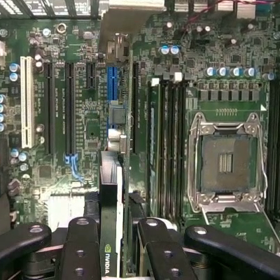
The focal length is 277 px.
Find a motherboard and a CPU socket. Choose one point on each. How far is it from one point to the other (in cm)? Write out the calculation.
Motherboard: at (87, 128), depth ≈ 27.4 cm
CPU socket: at (223, 165), depth ≈ 27.8 cm
Difference across the image ≈ 14.3 cm
Depth difference = 27.8 − 27.4 = 0.4 cm
Straight-line distance = √(difference across the image² + depth difference²) = √(14.3² + 0.4²) = 14.3 cm
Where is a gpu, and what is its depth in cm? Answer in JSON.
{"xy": [110, 197], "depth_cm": 13.0}
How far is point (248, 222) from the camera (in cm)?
28.5
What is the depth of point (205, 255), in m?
0.094
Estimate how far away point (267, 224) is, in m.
0.283
